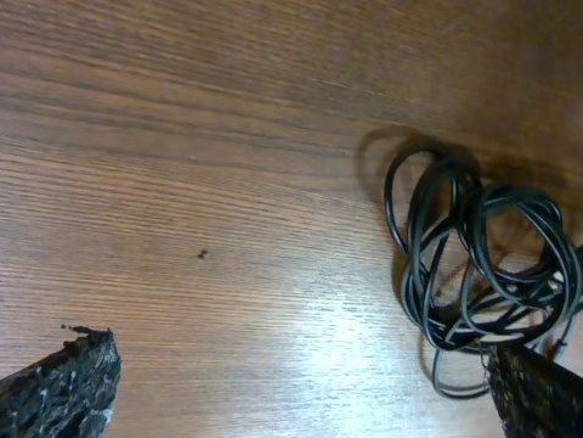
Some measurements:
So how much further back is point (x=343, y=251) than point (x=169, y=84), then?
1.9 inches
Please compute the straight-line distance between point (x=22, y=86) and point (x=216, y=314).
4.7 inches
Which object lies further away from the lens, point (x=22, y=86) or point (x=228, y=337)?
Point (x=228, y=337)
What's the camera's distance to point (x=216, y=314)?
7.5 inches
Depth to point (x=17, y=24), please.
5.0 inches
